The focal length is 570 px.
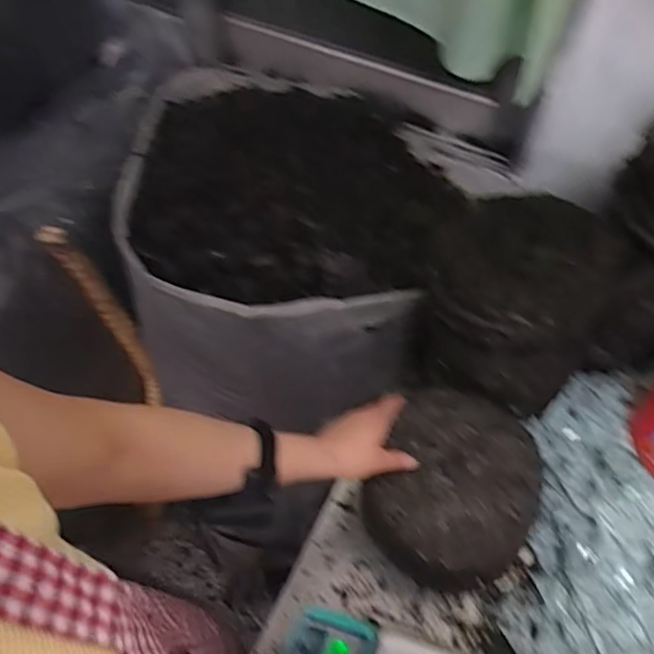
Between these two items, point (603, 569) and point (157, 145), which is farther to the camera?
point (157, 145)

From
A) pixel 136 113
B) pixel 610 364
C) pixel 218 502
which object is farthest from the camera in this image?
pixel 136 113

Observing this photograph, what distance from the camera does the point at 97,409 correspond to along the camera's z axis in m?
0.42

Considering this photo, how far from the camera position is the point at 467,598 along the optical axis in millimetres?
667

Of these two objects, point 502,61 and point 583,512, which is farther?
point 502,61

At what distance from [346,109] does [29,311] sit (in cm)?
58.4

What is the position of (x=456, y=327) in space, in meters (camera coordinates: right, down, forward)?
(0.152, 0.002, 0.662)

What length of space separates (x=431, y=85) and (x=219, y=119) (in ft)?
1.14

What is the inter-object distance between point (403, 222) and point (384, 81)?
0.990ft

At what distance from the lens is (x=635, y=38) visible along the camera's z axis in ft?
2.36

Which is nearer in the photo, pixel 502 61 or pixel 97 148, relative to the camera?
pixel 502 61

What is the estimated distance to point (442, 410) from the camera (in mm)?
660

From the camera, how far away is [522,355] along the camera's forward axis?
635 mm

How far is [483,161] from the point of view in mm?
958

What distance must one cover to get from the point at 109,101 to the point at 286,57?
30.9 cm

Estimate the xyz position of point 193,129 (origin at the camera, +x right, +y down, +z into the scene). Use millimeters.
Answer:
(-196, -292, 886)

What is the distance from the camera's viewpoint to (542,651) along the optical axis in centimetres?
62.1

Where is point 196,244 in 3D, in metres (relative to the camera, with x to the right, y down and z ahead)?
(-0.167, -0.104, 0.761)

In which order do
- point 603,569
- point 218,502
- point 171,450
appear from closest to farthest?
point 171,450 → point 218,502 → point 603,569

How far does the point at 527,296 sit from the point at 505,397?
17.1cm

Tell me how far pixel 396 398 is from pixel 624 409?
30.5 centimetres

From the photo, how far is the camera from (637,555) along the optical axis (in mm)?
621

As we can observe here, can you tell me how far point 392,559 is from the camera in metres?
0.70
